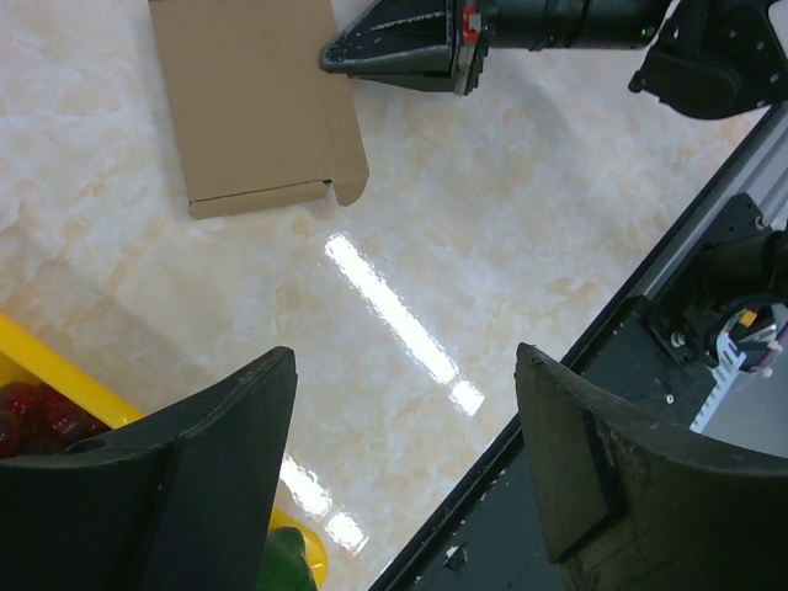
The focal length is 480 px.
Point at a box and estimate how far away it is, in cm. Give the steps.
Position in the image: (266, 123)
Endpoints: (173, 118), (349, 82)
Apparent span = sqrt((349 - 173)**2 + (118 - 82)**2) = 180 px
Real span ~ 10.9 cm
Depth = focal length * real span / apparent span = 480 * 10.9 / 180 = 29.1 cm
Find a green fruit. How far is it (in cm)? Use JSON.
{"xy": [286, 571], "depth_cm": 20.5}
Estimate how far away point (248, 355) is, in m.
0.30
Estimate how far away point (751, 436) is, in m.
0.45
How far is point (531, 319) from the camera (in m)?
0.38
